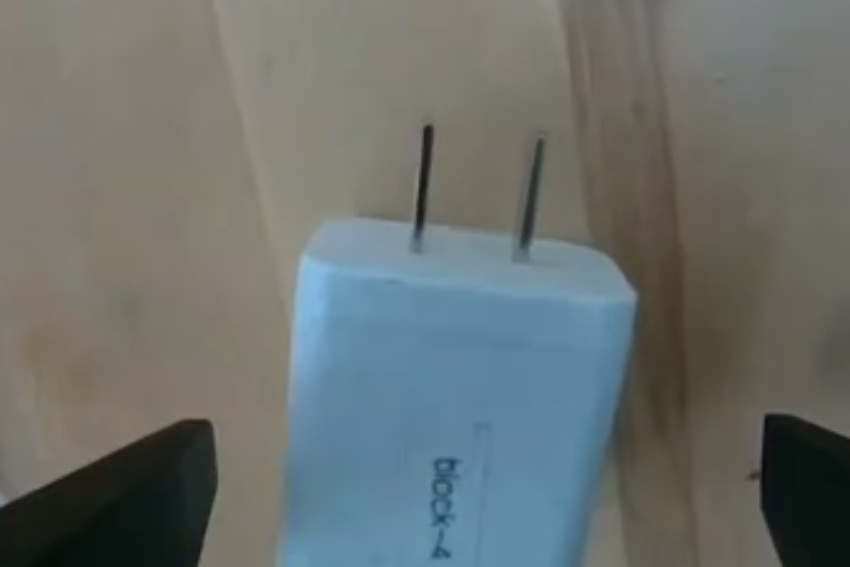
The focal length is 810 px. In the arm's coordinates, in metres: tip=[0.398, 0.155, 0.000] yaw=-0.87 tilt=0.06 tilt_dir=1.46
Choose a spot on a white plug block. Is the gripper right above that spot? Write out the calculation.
White plug block: pixel (455, 425)
Spot straight below the gripper: (490, 447)
Error right in the picture ≈ -0.005 m
Error up in the picture ≈ 0.011 m
Picture right, in the arm's axes = (cos(yaw), sin(yaw)) = (cos(-0.87), sin(-0.87)) = (0.645, -0.764)
Picture up, in the arm's axes = (-sin(yaw), cos(yaw)) = (0.764, 0.645)
Move = error right × picture right + error up × picture up = -0.005 × (0.645, -0.764) + 0.011 × (0.764, 0.645) = (0.005, 0.011) m
New position = tip + move = (0.398, 0.155) + (0.005, 0.011) = (0.403, 0.166) m
Distance to move = √(0.005² + 0.011²) = 0.012 m
Lined up (within 0.02 m)? 0.012 < 0.02, so yes
